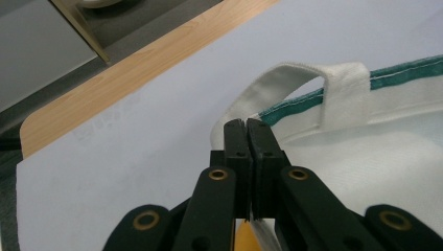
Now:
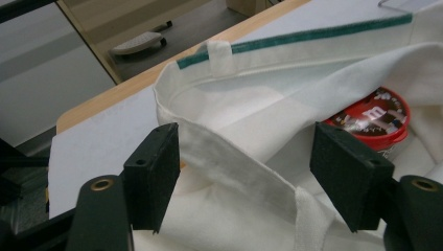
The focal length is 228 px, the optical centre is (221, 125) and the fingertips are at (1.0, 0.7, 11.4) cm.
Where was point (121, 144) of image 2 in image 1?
[129, 184]
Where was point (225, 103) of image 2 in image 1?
[329, 159]
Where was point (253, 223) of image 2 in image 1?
out of view
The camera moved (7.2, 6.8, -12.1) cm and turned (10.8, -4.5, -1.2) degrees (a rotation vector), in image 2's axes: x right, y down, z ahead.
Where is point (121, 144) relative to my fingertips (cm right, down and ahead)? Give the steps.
In image 1: (129, 184)
Lens distortion: small
Corrected for the turn = (129, 184) rotated by (-10.8, 4.5, 1.2) degrees = (142, 228)
Shift in y = 228 - 144 = 84 px
Pixels from centre = 228 - 125 = 103 px
Depth = (focal length · move down - pixels from centre · move ahead) / shift = (228 · 6.8 - 103 · (-12.1)) / 84 = (1550.4 - (-1246.3)) / 84 = 2796.7 / 84 = 33.3 cm
Right of the camera = (x - centre x) · depth / focal length = (121 - 221) · 33.3 / 228 = -14.6 cm
Down from the camera = (y - centre y) · depth / focal length = (144 - 125) · 33.3 / 228 = 2.8 cm
Offset = (right, down, depth) - fingertips = (-14.6, 2.8, 33.3) - (1.0, 0.7, 11.4) = (-15.6, 2.1, 21.9) cm
Between the fingers? no
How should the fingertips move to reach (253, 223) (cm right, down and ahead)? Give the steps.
In image 1: out of view, so can't triangulate
Depth by eye ≈ 17.5 cm
Right of the camera = (x - centre x) · depth / focal length = (253 - 221) · 17.5 / 228 = 2.5 cm
Down from the camera = (y - centre y) · depth / focal length = (223 - 125) · 17.5 / 228 = 7.5 cm
Offset = (right, down, depth) - fingertips = (2.5, 7.5, 17.5) - (1.0, 0.7, 11.4) = (1.5, 6.8, 6.1) cm
Between the fingers? no
